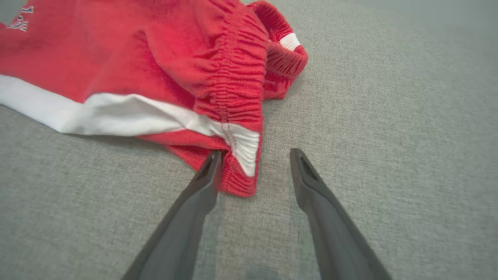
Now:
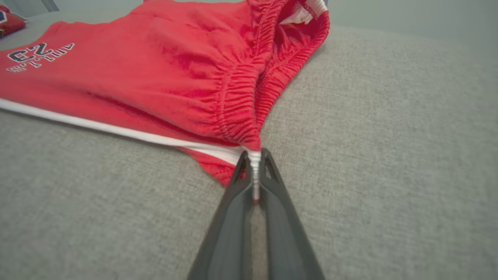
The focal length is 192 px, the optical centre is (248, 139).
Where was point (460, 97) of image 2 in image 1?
[366, 41]
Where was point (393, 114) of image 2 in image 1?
[316, 51]
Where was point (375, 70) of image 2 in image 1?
[309, 24]
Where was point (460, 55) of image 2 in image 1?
[377, 15]
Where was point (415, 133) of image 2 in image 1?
[328, 61]
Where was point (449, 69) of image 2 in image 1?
[365, 24]
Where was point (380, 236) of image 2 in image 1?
[296, 113]
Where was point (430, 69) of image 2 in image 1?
[351, 24]
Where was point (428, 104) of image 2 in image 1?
[342, 45]
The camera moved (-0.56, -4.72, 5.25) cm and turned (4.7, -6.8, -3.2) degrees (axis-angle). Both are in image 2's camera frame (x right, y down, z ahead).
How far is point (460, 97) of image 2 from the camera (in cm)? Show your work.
Same point in image 1: (366, 41)
Lens distortion: too large to triangulate
Estimated depth ≈ 13.5 cm
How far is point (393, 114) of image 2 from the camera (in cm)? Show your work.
Same point in image 1: (316, 51)
Lens distortion: small
Corrected for the turn = (316, 51) rotated by (-4.7, 6.8, 3.2) degrees = (345, 70)
Shift in x = 345 − 393 = -48 px
Pixels from centre = 345 − 248 = 97 px
Depth = (focal length × move right − pixels from centre × move ahead) / shift = (192 × (-0.56) − 97 × 5.25) / (-48) = (-107.52 − 509.25) / (-48) = -616.77 / (-48) = 12.8 cm
